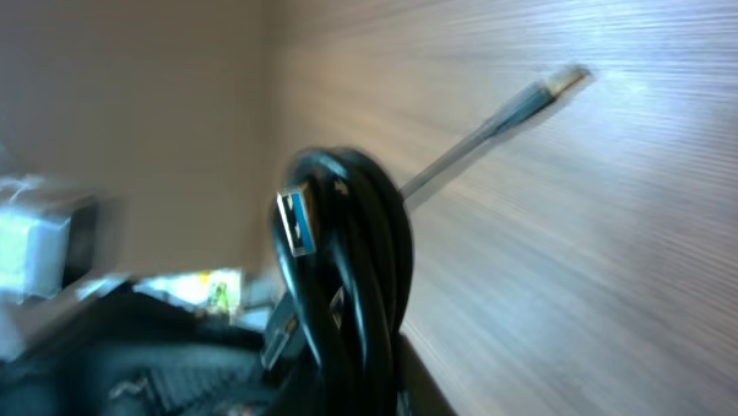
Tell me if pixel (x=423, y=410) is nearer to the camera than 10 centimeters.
yes

